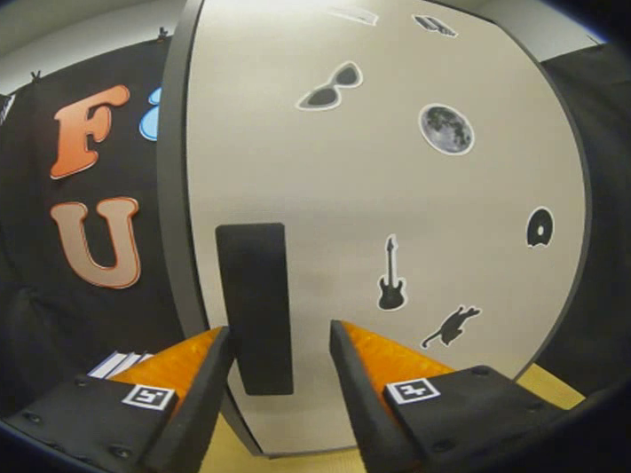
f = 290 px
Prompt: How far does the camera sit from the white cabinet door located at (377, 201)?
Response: 16.6 cm

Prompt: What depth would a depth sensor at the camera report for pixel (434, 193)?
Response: 17.1 cm

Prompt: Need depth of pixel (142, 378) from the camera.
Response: 8.1 cm

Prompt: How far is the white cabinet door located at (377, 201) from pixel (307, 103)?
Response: 7.6 cm

